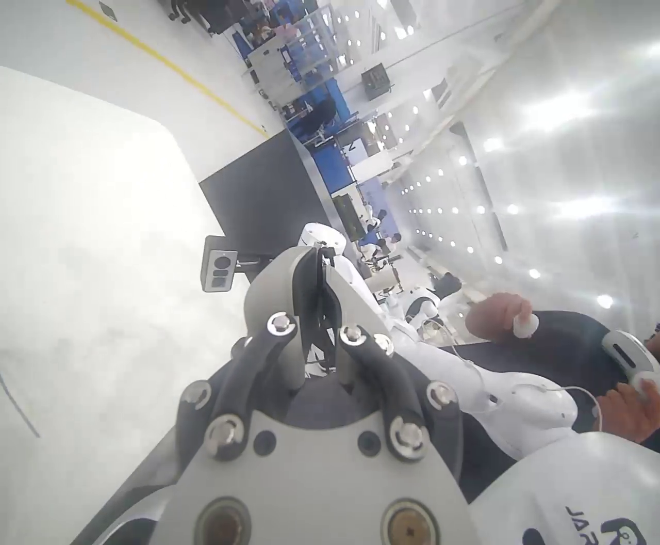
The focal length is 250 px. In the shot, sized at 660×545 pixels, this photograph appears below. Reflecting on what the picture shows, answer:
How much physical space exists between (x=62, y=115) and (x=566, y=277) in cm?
752.9

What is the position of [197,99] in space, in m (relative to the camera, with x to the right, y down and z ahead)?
(-1.204, -1.686, 2.308)

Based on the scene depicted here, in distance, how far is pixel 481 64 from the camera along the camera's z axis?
489.4 centimetres

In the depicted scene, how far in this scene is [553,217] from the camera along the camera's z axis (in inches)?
196.59

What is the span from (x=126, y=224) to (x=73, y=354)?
0.231 m

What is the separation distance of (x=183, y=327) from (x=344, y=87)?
6910mm

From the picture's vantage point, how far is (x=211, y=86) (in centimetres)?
275.0

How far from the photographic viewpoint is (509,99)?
5.048m

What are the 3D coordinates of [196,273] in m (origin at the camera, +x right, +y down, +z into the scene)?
(-0.267, 0.003, 0.525)

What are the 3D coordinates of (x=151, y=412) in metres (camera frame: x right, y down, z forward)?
(-0.238, 0.197, 0.332)

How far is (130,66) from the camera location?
155.9cm

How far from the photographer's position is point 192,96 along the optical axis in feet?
7.348

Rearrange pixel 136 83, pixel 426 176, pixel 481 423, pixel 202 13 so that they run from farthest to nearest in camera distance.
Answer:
pixel 426 176, pixel 202 13, pixel 136 83, pixel 481 423

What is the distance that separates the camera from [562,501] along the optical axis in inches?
8.31

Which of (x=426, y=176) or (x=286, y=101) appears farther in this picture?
(x=426, y=176)

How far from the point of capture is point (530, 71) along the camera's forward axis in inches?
175.16

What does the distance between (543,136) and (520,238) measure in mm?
2369

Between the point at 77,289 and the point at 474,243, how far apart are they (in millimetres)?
8096

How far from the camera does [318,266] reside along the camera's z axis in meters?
0.130

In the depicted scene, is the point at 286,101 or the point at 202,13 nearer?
the point at 202,13

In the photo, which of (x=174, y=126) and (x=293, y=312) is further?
(x=174, y=126)

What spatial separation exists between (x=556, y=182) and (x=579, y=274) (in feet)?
6.495

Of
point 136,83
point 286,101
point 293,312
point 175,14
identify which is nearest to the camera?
point 293,312
